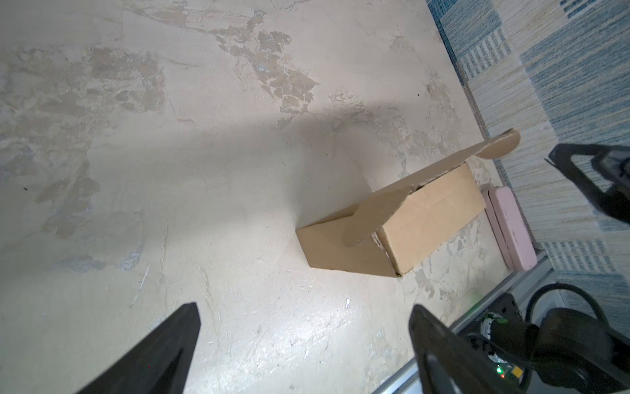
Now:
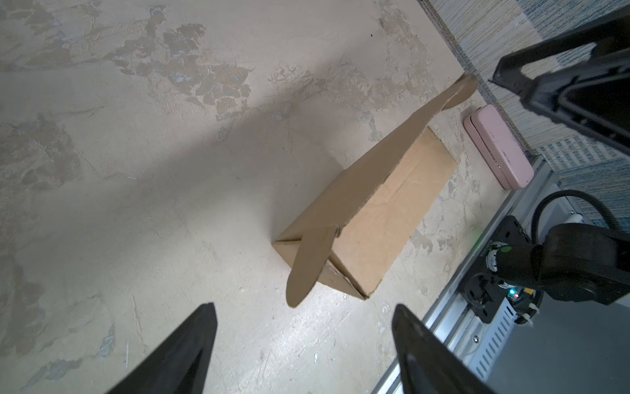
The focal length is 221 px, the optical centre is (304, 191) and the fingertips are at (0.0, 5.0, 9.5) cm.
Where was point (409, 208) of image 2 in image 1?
[444, 222]
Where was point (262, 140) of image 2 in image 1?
[311, 141]
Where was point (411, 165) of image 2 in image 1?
[450, 189]
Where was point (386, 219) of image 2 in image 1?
[425, 221]
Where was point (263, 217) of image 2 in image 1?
[295, 205]
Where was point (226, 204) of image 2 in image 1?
[267, 180]
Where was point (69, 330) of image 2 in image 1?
[105, 233]
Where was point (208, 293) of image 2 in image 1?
[230, 250]
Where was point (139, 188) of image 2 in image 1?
[203, 139]
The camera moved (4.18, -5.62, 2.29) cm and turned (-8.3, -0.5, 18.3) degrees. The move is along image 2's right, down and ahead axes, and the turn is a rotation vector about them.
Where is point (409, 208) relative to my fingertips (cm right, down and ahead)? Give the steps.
Match in image 1: (444, 222)
Lens distortion: small
Corrected for the turn = (444, 222) rotated by (8.3, 0.5, -18.3) degrees = (445, 144)
Parallax in y = 144 - 208 = -64 px
Pixels from centre = 144 - 191 = -47 px
Depth = (focal length · move down - pixels from centre · move ahead) / parallax = (221 · (-5.62) - (-47) · 2.29) / (-64) = (-1242.02 - (-107.63)) / (-64) = -1134.39 / (-64) = 17.7 cm
Right of the camera = (x - centre x) · depth / focal length = (409 - 304) · 17.7 / 221 = 8.4 cm
Down from the camera = (y - centre y) · depth / focal length = (208 - 191) · 17.7 / 221 = 1.4 cm
From the fingertips = (right, down, depth) - fingertips = (8.4, 1.4, 17.7) - (0.0, 5.0, 9.5) = (8.4, -3.6, 8.2) cm
Between the fingers? no
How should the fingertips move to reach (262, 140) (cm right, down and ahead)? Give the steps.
Match in image 1: (311, 141)
Lens distortion: small
Corrected for the turn = (311, 141) rotated by (8.3, 0.5, -18.3) degrees = (291, 107)
Parallax in y = 107 - 140 = -33 px
Pixels from centre = 107 - 191 = -84 px
Depth = (focal length · move down - pixels from centre · move ahead) / parallax = (221 · (-5.62) - (-84) · 2.29) / (-33) = (-1242.02 - (-192.36)) / (-33) = -1049.66 / (-33) = 31.8 cm
Right of the camera ≈ -6.1 cm
Down from the camera ≈ -6.9 cm
From the fingertips = (right, down, depth) - fingertips = (-6.1, -6.9, 31.8) - (0.0, 5.0, 9.5) = (-6.1, -11.9, 22.3) cm
Between the fingers? no
